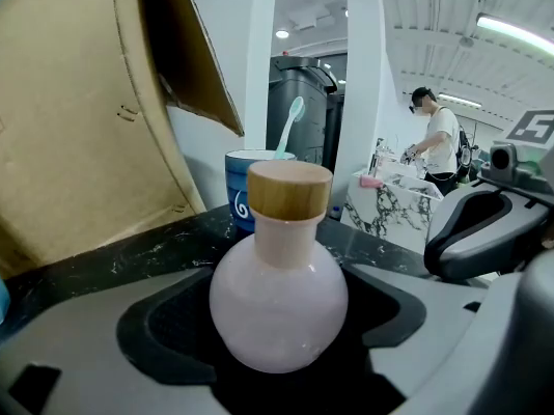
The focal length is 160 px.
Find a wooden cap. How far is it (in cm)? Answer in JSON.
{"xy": [289, 190], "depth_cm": 5.8}
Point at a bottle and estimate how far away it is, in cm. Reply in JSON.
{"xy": [277, 287], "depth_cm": 6.4}
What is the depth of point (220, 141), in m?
0.593
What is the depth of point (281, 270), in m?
0.068
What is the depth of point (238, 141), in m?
0.512
